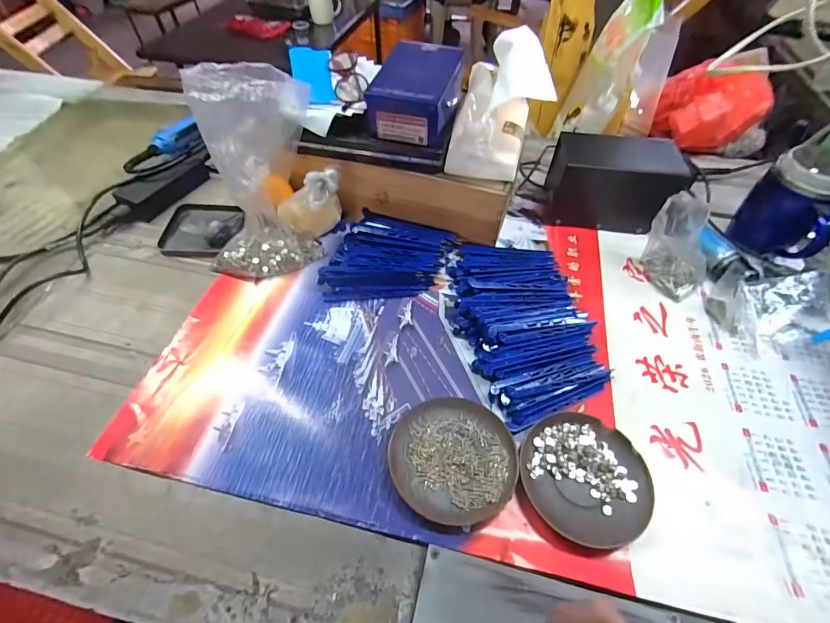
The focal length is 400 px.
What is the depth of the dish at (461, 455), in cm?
37.6
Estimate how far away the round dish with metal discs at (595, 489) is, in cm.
36.6
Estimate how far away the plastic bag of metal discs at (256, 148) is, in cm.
49.6
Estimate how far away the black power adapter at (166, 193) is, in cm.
60.6
